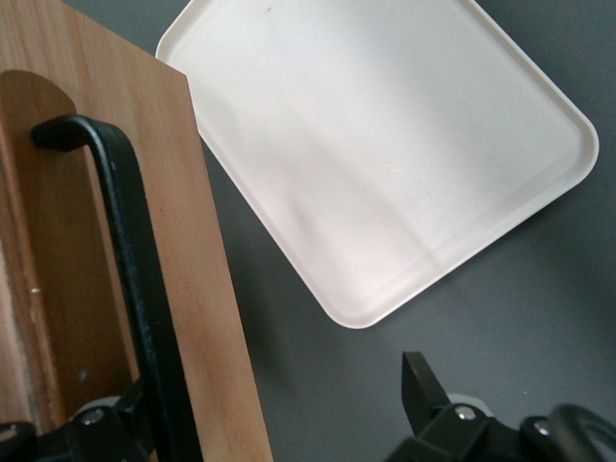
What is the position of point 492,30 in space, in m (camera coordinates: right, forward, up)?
(0.148, 0.303, 0.166)

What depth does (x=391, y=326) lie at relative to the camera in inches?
13.86

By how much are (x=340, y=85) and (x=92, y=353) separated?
30.6 cm

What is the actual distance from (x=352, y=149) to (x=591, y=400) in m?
0.294

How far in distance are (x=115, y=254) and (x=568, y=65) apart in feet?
1.143

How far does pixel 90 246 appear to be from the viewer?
5.42 inches

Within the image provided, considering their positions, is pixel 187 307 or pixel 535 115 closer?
pixel 187 307

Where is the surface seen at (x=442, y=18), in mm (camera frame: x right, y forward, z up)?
(113, 319, 185)

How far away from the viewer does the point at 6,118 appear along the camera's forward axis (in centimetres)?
12.0

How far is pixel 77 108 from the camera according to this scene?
15.1cm

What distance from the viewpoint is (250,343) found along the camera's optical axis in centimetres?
40.3

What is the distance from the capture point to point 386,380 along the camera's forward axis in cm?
35.7

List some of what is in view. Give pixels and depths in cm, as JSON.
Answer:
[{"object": "black handle", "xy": [135, 269], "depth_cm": 11.5}]

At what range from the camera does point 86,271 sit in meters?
0.133

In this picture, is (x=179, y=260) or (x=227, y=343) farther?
(x=227, y=343)

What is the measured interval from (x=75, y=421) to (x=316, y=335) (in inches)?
11.64

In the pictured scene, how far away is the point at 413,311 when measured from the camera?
1.131 feet
